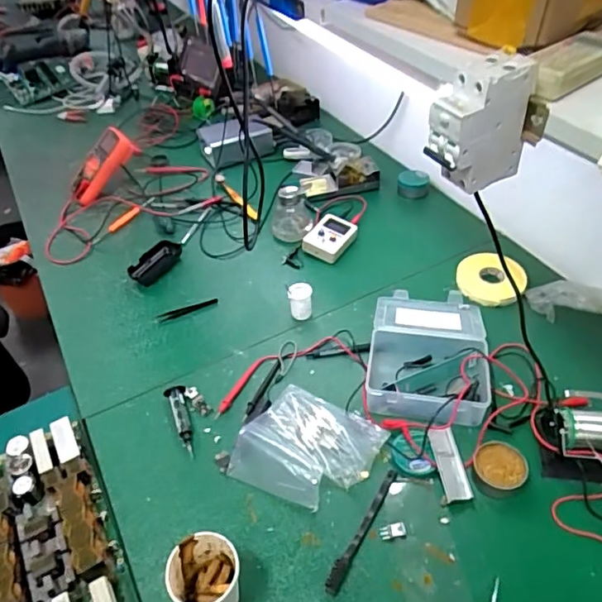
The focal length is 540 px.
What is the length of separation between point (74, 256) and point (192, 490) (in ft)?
1.883

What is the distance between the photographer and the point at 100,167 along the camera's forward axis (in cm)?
112.8

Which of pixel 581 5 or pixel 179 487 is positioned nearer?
pixel 581 5

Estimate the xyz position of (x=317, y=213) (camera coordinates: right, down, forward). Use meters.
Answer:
(0.032, -0.173, 1.079)

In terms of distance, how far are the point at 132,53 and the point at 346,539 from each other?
159.7 centimetres

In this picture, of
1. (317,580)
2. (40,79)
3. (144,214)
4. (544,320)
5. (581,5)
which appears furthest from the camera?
(40,79)

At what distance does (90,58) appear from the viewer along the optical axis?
163.5cm

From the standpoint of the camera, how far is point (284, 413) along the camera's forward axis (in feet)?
2.550

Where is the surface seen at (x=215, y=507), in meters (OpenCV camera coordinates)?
(-0.108, 0.259, 0.684)

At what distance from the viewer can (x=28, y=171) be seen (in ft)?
4.349

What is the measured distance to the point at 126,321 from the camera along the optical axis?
0.938 m

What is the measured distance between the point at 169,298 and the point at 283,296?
202 mm

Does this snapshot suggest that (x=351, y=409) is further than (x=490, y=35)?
Yes

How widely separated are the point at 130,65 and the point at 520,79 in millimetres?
1533

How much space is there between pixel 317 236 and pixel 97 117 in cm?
86.3

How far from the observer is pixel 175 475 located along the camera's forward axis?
72.6 centimetres

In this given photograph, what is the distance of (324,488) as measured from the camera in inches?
27.26

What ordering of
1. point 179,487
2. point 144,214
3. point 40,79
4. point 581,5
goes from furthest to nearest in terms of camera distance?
1. point 40,79
2. point 144,214
3. point 179,487
4. point 581,5

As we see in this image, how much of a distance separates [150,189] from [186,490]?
2.292 feet

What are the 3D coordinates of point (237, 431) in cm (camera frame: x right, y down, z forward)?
(-8.8, 18.1, 75.7)

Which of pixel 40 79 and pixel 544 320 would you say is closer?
pixel 544 320

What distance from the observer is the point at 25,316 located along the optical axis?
1.881 m

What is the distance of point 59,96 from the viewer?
1.571 metres
